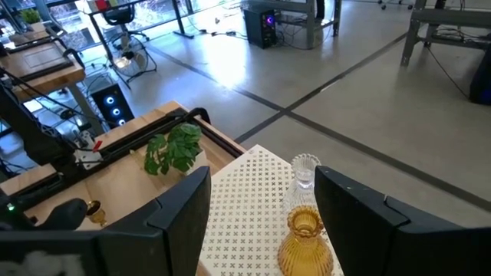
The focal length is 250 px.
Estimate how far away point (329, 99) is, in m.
2.34
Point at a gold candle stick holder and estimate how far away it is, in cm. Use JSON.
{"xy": [96, 214], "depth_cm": 41.1}
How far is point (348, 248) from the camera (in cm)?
8.1
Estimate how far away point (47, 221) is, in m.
0.34
